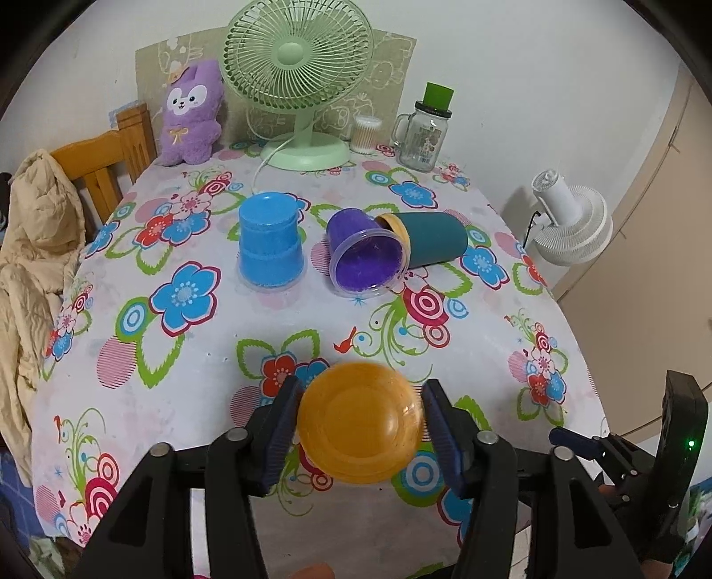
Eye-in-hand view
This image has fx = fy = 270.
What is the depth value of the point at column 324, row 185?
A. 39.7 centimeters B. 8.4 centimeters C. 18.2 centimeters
A
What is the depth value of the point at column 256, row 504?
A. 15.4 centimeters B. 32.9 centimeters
A
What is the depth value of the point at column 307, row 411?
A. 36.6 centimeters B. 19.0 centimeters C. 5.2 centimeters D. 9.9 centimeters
D
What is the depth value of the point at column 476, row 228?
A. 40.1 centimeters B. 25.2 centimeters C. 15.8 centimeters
A
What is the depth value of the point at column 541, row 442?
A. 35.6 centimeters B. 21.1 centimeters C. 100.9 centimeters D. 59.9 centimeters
B
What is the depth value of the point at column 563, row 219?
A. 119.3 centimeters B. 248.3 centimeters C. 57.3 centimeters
C
